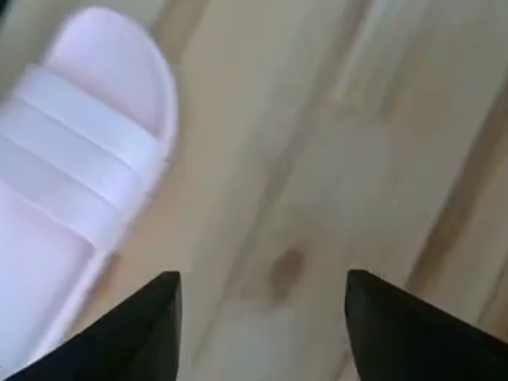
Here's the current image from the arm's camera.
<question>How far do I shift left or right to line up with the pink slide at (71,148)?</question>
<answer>9.5 centimetres left to line up with the pink slide at (71,148).</answer>
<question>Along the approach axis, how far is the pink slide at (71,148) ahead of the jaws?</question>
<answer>I'd say 16.3 centimetres.</answer>
